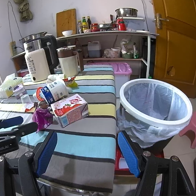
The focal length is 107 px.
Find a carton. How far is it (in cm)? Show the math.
Location: (70, 110)
Edge pixels: (56, 116), (86, 101)
Apparent size = √((86 - 56)² + (116 - 101)²) = 34 px
Actual size ≈ 7.0 cm
Distance from the camera = focal length · actual size / apparent size = 107 · 7.0 / 34 = 22.0 cm
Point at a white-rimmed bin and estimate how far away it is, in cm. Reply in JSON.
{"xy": [154, 105], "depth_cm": 37.6}
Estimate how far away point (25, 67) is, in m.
1.333
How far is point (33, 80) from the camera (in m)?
0.500
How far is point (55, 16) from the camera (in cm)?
111.7
